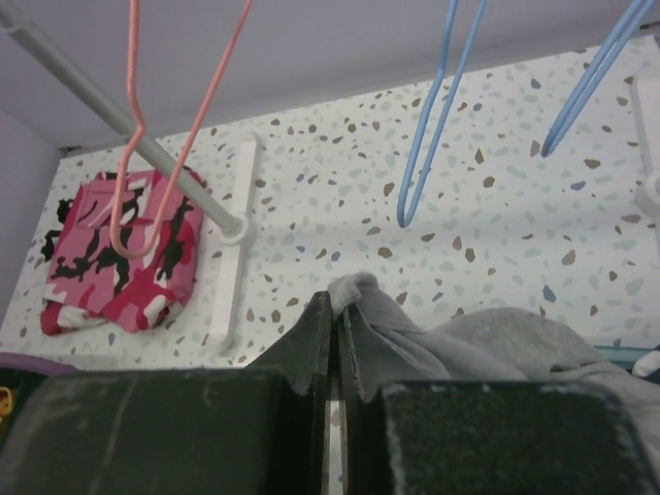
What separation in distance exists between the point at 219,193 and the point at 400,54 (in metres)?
0.38

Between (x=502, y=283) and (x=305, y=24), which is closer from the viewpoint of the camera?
(x=502, y=283)

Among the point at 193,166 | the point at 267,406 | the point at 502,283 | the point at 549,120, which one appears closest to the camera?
the point at 267,406

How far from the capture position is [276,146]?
702mm

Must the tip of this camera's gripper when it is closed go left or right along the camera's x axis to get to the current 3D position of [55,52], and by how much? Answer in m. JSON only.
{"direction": "left", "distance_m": 0.236}

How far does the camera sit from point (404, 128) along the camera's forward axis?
640 mm

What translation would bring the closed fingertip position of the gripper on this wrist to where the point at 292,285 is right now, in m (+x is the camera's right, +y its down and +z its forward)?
(-0.065, 0.027, 0.438)

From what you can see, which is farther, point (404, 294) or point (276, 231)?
point (276, 231)

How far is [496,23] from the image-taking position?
2.001ft

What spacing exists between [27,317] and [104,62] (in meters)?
0.47

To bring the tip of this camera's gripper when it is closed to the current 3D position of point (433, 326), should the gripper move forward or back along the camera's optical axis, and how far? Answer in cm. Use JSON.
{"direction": "forward", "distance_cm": 35.7}

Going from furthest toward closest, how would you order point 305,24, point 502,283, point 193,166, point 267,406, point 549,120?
point 193,166
point 305,24
point 549,120
point 502,283
point 267,406

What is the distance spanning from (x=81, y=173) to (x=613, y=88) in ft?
3.15

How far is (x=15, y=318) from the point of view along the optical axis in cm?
72.2

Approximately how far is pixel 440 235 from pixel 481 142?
0.522ft

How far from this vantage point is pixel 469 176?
1.887ft

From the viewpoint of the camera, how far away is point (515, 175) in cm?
55.6

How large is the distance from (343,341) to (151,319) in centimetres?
55.8

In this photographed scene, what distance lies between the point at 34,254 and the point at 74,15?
0.44 meters

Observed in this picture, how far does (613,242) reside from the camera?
48.6cm

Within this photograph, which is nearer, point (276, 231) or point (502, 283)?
point (502, 283)

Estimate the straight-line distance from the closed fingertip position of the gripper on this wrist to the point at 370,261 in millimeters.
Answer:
420

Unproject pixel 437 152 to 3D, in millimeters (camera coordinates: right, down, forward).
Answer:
(149, -152, 606)

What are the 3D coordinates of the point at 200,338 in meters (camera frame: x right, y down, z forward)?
(-0.202, 0.125, 0.595)

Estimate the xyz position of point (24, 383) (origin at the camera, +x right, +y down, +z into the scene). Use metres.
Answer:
(-0.448, 0.185, 0.572)

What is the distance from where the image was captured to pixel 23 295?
0.74 metres

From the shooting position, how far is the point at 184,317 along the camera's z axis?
24.35 inches
